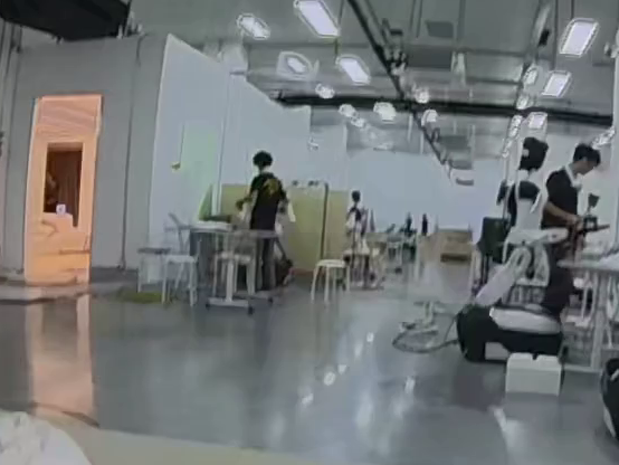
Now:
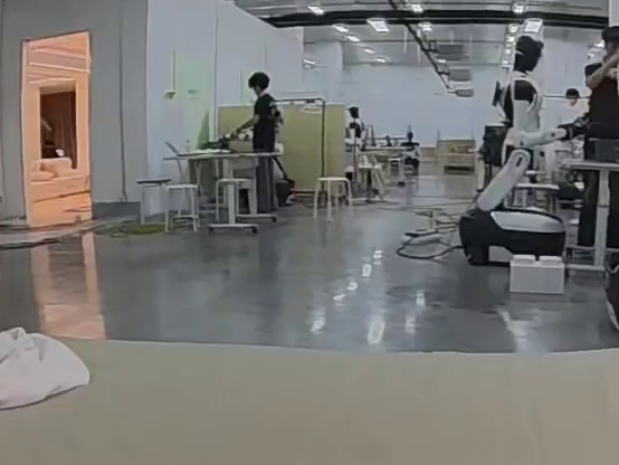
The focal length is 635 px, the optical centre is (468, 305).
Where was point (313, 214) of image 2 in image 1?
[309, 296]
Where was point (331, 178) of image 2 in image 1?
[329, 261]
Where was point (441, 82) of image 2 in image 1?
[443, 170]
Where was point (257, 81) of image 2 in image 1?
[261, 158]
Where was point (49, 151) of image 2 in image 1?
[51, 206]
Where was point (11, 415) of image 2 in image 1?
out of view
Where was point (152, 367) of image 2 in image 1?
out of view
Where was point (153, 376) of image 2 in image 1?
out of view
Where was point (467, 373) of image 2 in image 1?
out of view
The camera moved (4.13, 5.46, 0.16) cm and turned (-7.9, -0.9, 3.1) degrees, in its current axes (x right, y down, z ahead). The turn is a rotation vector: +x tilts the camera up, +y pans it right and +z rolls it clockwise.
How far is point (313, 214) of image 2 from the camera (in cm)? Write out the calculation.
Match in image 1: (309, 296)
Lens distortion: small
With the camera's turn undone = (309, 296) rotated by (7.9, 0.9, -3.1) degrees = (315, 216)
Parallax in x = 315 - 313 = 2 px, too small to triangulate
Depth by eye: about 643.6 cm
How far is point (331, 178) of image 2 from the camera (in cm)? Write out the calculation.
Match in image 1: (329, 261)
Lens distortion: small
With the camera's turn undone = (329, 261) rotated by (7.9, 0.9, -3.1) degrees = (332, 179)
Parallax in x = 332 - 331 = 1 px, too small to triangulate
Depth by eye: about 668.8 cm
